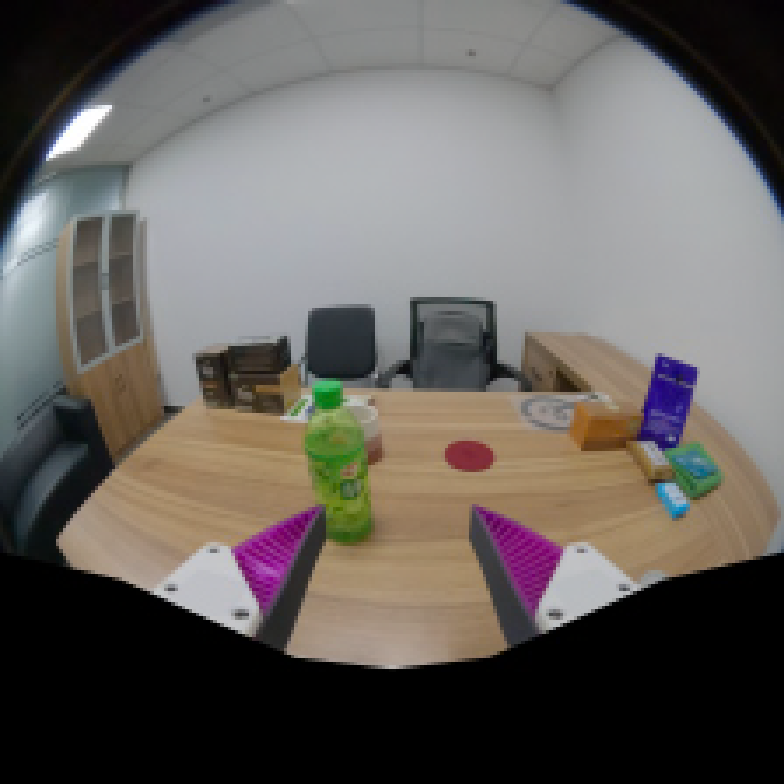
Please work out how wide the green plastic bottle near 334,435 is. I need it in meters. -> ~0.061 m
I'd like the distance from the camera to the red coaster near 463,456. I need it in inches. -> ~19.9 in
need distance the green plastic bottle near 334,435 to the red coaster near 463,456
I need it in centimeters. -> ~29.1 cm
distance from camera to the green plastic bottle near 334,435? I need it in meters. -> ~0.285 m
